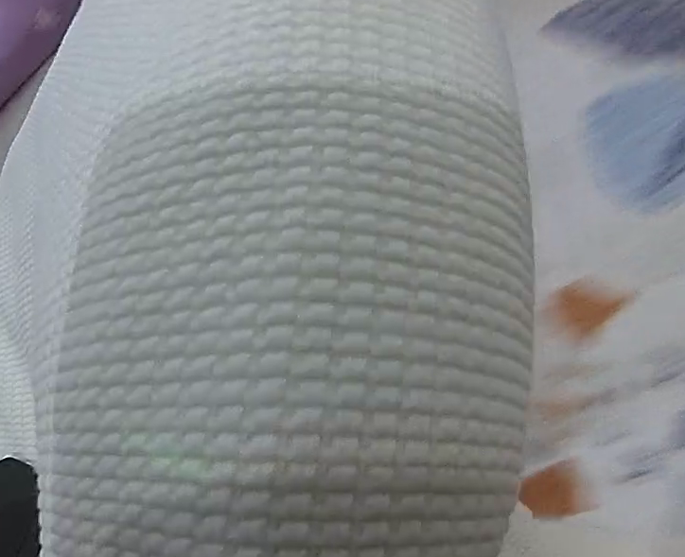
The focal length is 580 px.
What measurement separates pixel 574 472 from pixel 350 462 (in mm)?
372

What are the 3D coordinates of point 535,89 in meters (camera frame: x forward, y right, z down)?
(0.415, 0.154, -0.142)

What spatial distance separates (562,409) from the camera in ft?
1.26

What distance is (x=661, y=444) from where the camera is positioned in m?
0.35

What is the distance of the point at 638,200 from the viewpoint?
369mm

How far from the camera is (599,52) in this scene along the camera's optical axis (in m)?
0.39

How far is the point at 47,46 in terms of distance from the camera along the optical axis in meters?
0.73

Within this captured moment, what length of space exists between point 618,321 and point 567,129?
0.456 feet

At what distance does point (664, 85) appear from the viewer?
0.36 meters

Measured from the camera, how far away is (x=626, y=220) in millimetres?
372

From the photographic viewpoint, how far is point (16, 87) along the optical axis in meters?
0.78

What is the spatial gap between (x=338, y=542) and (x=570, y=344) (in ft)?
1.19

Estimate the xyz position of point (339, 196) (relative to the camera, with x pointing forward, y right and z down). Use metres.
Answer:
(0.071, 0.000, -0.010)

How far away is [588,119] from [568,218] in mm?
75

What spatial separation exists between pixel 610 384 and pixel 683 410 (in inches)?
2.30

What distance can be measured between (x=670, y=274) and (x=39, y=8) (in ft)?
2.69

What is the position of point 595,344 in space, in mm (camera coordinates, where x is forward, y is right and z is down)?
(378, 179, 42)

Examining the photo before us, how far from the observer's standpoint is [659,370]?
35.3 centimetres
